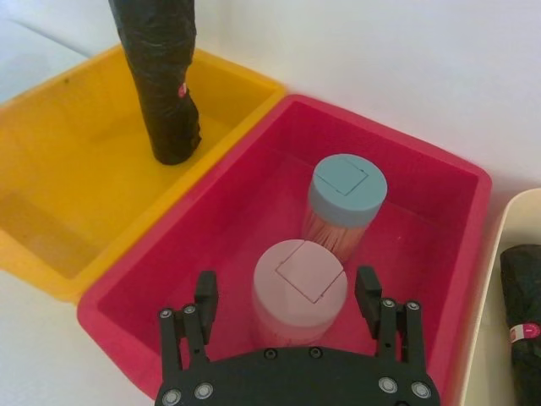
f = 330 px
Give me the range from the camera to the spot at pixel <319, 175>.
219 millimetres
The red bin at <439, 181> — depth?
269 millimetres
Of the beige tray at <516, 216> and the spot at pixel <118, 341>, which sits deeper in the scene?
The beige tray at <516, 216>
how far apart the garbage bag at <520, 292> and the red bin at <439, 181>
98 millimetres
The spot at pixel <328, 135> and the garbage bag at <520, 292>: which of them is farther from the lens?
The spot at pixel <328, 135>
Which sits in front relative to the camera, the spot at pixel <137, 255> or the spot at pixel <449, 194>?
The spot at pixel <137, 255>
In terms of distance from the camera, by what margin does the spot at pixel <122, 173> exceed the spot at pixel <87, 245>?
44 millimetres
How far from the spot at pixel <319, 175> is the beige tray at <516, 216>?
158 millimetres
